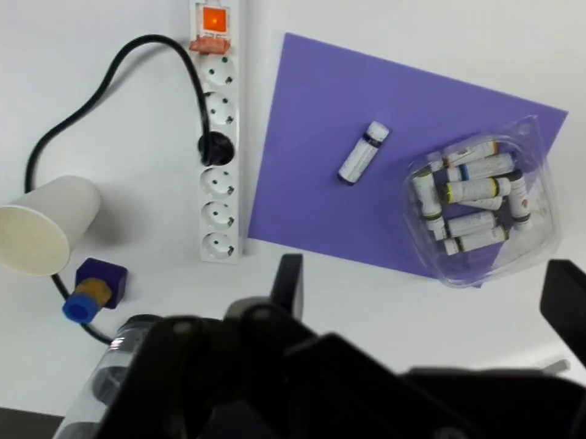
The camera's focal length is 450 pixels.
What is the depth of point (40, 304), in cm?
63.9
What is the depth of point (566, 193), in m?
0.563
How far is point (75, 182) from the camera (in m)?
0.530
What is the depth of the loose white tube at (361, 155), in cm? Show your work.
True size ≈ 7.8 cm
Edge pixels: (344, 181), (382, 124)
Size in pixels = √((382 − 344)² + (181 − 124)²) = 69 px
Depth = focal length × true size / size in pixels = 450 × 7.8 / 69 = 50.9 cm
